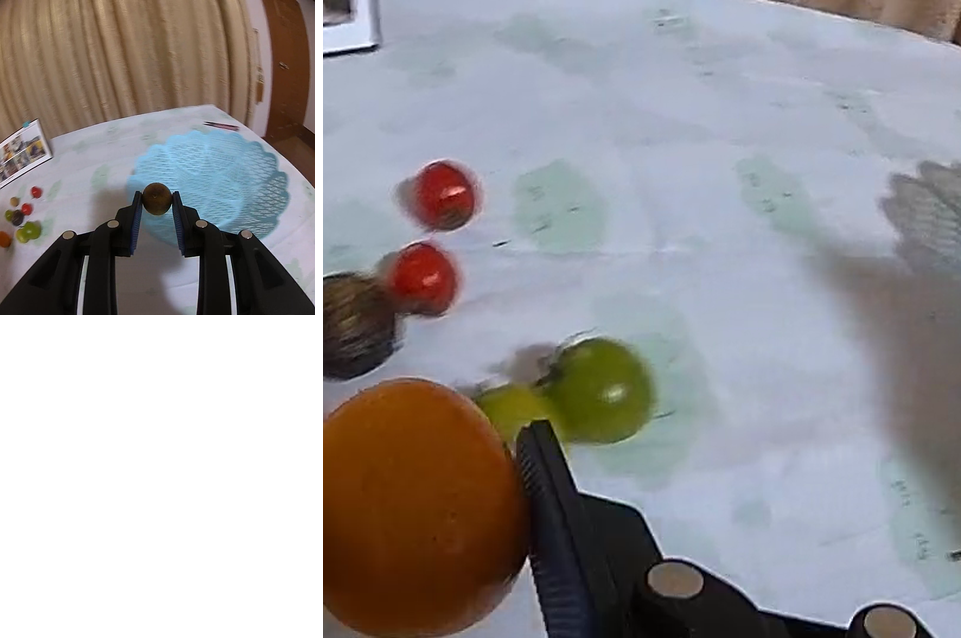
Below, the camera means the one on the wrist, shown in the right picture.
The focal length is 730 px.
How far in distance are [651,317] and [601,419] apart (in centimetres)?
7.7

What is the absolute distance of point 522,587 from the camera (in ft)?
0.655

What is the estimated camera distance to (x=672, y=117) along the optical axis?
418mm

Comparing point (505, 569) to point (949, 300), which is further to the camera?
point (949, 300)

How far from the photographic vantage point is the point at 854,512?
0.817 ft

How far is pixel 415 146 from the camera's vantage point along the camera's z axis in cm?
34.0

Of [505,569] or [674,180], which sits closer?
[505,569]

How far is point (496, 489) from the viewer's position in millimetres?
101

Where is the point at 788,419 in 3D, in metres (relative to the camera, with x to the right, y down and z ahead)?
(0.057, 0.038, 0.273)

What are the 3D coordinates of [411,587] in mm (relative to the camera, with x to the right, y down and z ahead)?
(-30, 38, 92)

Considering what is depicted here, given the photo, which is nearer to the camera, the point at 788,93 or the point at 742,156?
the point at 742,156

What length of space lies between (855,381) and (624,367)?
0.383ft

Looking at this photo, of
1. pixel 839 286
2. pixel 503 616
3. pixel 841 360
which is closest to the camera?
pixel 503 616

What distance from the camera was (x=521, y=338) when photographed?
267mm

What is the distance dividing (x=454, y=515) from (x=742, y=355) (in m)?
0.207

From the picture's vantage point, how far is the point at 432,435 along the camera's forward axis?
10.1cm

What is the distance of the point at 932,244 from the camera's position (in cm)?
39.1

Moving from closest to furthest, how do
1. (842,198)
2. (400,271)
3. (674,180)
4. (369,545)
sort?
(369,545) < (400,271) < (674,180) < (842,198)

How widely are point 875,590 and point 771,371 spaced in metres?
0.097

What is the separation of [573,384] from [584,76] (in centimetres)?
26.4

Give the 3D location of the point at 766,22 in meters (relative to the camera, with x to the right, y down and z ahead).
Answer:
(0.114, -0.234, 0.563)

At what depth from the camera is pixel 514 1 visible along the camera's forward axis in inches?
19.02
